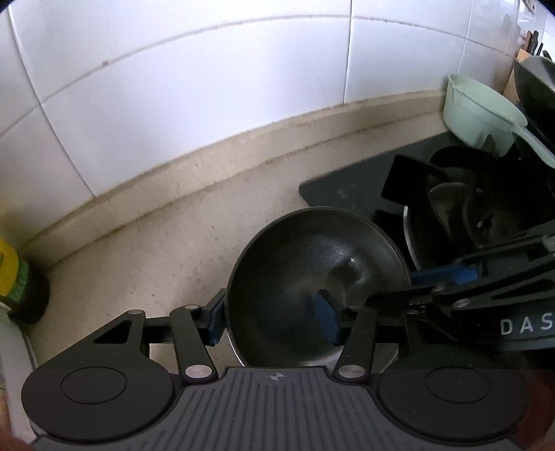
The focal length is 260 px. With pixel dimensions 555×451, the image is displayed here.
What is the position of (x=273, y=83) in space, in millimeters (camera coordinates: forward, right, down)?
(230, -9, -156)

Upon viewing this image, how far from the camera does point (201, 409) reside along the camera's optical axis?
0.046 metres

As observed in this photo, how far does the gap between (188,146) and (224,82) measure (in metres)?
0.074

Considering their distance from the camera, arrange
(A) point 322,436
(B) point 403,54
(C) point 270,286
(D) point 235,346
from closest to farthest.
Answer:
(A) point 322,436
(D) point 235,346
(C) point 270,286
(B) point 403,54

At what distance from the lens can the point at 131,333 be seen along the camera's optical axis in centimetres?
7.4

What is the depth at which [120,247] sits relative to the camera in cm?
22.9

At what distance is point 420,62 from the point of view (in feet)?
0.955

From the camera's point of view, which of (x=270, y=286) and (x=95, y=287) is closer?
(x=270, y=286)

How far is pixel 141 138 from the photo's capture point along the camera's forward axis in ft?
0.665

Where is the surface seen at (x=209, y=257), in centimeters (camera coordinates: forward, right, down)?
(22.1, -6.4, 1.9)

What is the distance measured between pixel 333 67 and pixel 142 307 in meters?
0.316

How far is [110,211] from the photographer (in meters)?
0.222

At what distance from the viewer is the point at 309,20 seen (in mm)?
190

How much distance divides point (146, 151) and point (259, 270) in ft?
0.556

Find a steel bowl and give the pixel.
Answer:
(312, 274)

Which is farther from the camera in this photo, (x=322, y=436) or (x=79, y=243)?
(x=79, y=243)

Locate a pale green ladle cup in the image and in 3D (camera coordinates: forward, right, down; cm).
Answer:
[482,111], at (24.5, 28.1, -17.3)

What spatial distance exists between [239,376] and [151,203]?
236mm

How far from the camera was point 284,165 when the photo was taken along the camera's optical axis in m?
0.286
